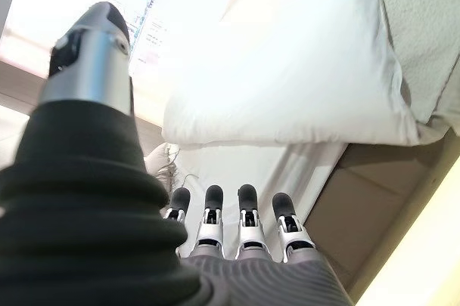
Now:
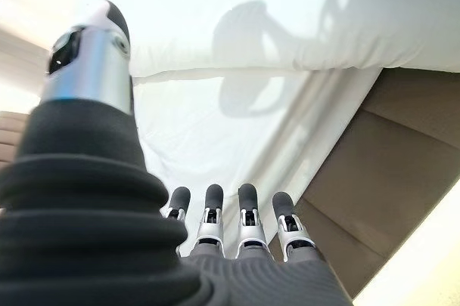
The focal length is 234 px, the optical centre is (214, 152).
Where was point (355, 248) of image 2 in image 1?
[332, 270]
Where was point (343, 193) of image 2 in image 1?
[325, 228]
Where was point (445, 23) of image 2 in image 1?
[353, 122]
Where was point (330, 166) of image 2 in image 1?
[317, 208]
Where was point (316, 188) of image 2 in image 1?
[309, 224]
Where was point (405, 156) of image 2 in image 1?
[364, 202]
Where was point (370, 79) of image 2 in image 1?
[337, 148]
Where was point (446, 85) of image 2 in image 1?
[391, 152]
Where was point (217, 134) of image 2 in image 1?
[238, 182]
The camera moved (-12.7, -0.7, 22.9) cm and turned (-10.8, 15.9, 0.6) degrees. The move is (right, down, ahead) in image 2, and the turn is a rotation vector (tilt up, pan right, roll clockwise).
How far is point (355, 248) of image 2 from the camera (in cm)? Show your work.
Match in image 1: (332, 270)
Lens distortion: small
With the camera's turn undone = (332, 270) rotated by (10.8, -15.9, -0.6) degrees = (255, 210)
Disparity in x = 255 - 355 = -100 px
Pixels from centre = 255 - 214 = 41 px
Depth = (focal length * move right - pixels from centre * move ahead) / disparity = (234 * (-12.7) - 41 * 22.9) / (-100) = (-2971.8 - 938.9) / (-100) = -3910.7 / (-100) = 39.1 cm
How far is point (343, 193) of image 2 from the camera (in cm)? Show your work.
Match in image 1: (325, 228)
Lens distortion: small
With the camera's turn undone = (325, 228) rotated by (10.8, -15.9, -0.6) degrees = (251, 176)
Disparity in x = 251 - 343 = -92 px
Pixels from centre = 251 - 214 = 37 px
Depth = (focal length * move right - pixels from centre * move ahead) / disparity = (234 * (-12.7) - 37 * 22.9) / (-92) = (-2971.8 - 847.3) / (-92) = -3819.1 / (-92) = 41.5 cm
